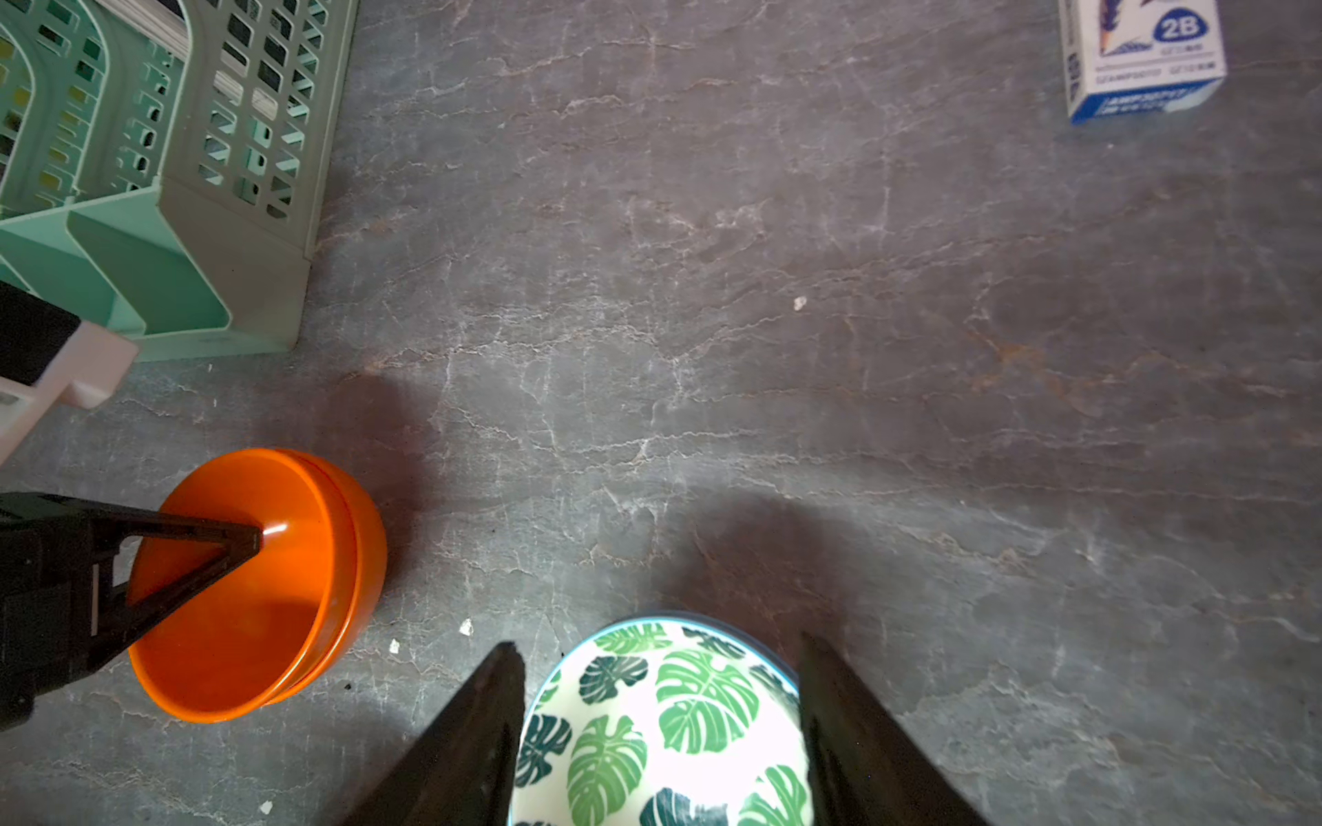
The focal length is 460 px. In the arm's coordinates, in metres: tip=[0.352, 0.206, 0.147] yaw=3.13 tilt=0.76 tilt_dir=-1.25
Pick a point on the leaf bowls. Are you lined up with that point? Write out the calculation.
Leaf bowls: pixel (679, 723)
Spot straight below the gripper: (715, 612)
Error right in the picture ≈ -0.023 m
Error up in the picture ≈ -0.048 m
Picture right, in the arm's axes = (cos(yaw), sin(yaw)) = (cos(3.13), sin(3.13)) = (-1.000, 0.012)
Picture up, in the arm's axes = (-sin(yaw), cos(yaw)) = (-0.012, -1.000)
Move = error right · picture right + error up · picture up = -0.023 · (-1.000, 0.012) + (-0.048) · (-0.012, -1.000) = (0.024, 0.048) m
Goal = tip + move = (0.352, 0.206) + (0.024, 0.048) = (0.376, 0.254) m
Length of the move = √(0.024² + 0.048²) = 0.054 m
Lined up (within 0.02 m)? 0.054 ≥ 0.02, so no
